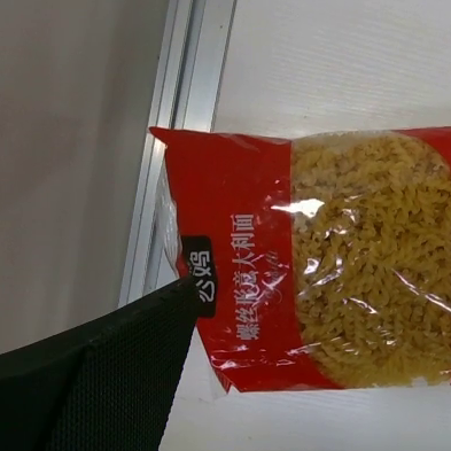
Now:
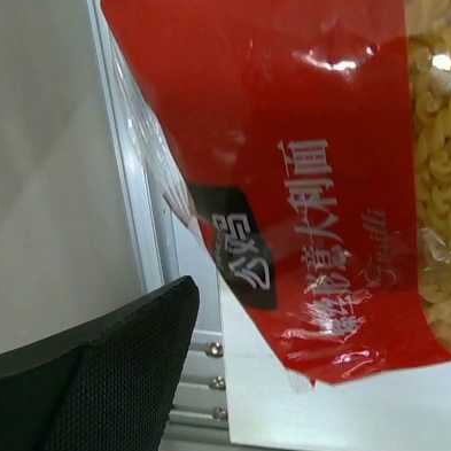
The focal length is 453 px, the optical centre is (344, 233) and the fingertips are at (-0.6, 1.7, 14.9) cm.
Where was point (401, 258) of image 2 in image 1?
[284, 283]
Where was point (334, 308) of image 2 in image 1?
[246, 316]
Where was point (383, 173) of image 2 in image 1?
[277, 232]
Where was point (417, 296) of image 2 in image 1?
[293, 313]
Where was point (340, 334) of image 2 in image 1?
[248, 338]
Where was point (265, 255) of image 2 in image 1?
[214, 277]
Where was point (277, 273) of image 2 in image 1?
[218, 289]
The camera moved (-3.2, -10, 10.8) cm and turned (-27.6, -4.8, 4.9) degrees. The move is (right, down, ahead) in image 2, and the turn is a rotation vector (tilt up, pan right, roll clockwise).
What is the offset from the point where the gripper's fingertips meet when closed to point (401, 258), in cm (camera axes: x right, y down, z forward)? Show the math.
Same point in image 1: (284, 283)
Lens distortion: small
With the camera's turn undone = (284, 283) rotated by (27.6, 4.8, -4.9) degrees = (315, 61)
Parallax in y = 61 - 258 = -197 px
Pixels from centre = 61 - 233 = -172 px
Depth = (focal length × move down - pixels from centre × move ahead) / parallax = (453 × (-10) - (-172) × 10.8) / (-197) = (-4530 - (-1857.6)) / (-197) = -2672.4 / (-197) = 13.6 cm
Right of the camera = (x - centre x) × depth / focal length = (401 - 344) × 13.6 / 453 = 1.7 cm
Down from the camera = (y - centre y) × depth / focal length = (258 - 233) × 13.6 / 453 = 0.8 cm
From the fingertips = (right, down, depth) - fingertips = (1.7, 0.8, 13.6) - (-0.6, 1.7, 14.9) = (2.3, -0.9, -1.3) cm
Between the fingers? maybe
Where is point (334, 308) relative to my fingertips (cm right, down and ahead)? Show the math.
Same point in image 1: (246, 316)
Lens distortion: small
With the camera's turn undone = (246, 316) rotated by (27.6, 4.8, -4.9) degrees = (282, 100)
Parallax in y = 100 - 308 = -208 px
Pixels from centre = 100 - 233 = -133 px
Depth = (focal length × move down - pixels from centre × move ahead) / parallax = (453 × (-10) - (-133) × 10.8) / (-208) = (-4530 - (-1436.4)) / (-208) = -3093.6 / (-208) = 14.9 cm
Right of the camera = (x - centre x) × depth / focal length = (334 - 344) × 14.9 / 453 = -0.3 cm
Down from the camera = (y - centre y) × depth / focal length = (308 - 233) × 14.9 / 453 = 2.5 cm
From the fingertips = (right, down, depth) - fingertips = (-0.3, 2.5, 14.9) - (-0.6, 1.7, 14.9) = (0.3, 0.8, 0.0) cm
Between the fingers? yes
